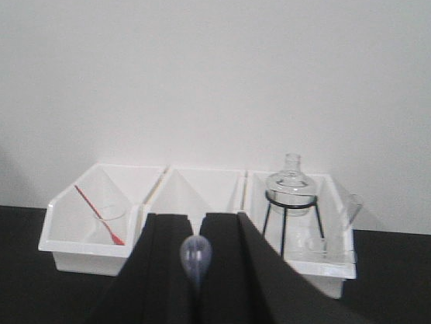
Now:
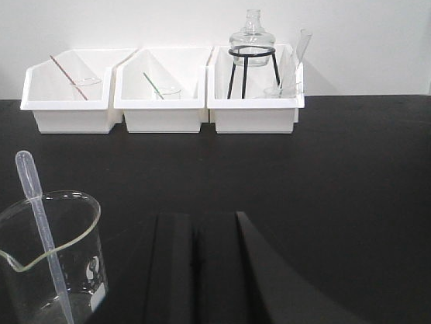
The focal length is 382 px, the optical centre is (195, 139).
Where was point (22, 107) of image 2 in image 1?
[40, 247]
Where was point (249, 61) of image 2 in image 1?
[289, 212]
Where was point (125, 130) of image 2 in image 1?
hidden
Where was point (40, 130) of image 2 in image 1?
[58, 268]
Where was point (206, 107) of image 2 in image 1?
hidden
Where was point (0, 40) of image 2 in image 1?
[28, 151]
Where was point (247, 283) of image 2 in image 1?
on the gripper
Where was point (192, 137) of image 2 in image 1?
hidden
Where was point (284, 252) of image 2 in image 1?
out of view
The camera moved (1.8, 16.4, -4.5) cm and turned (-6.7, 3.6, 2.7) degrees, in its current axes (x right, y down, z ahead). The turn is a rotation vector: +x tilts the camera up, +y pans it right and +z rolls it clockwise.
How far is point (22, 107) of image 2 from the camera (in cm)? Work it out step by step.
Same point in image 1: (40, 247)
Lens distortion: small
Without the rotation = (40, 247) rotated by (6.7, -3.6, -2.7) degrees = (20, 210)
Disparity in y = 210 - 107 = 103 px
Pixels from centre = 210 - 139 = 71 px
Depth = (focal length * move down - pixels from centre * move ahead) / disparity = (382 * 16.4 - 71 * (-4.5)) / 103 = (6264.8 - (-319.5)) / 103 = 6584.3 / 103 = 63.9 cm
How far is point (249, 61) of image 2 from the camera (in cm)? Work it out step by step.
Same point in image 1: (289, 212)
Lens distortion: small
Without the rotation = (289, 212) rotated by (6.7, -3.6, -2.7) degrees = (265, 162)
Disparity in y = 162 - 61 = 101 px
Pixels from centre = 162 - 139 = 23 px
Depth = (focal length * move down - pixels from centre * move ahead) / disparity = (382 * 16.4 - 23 * (-4.5)) / 101 = (6264.8 - (-103.5)) / 101 = 6368.3 / 101 = 63.1 cm
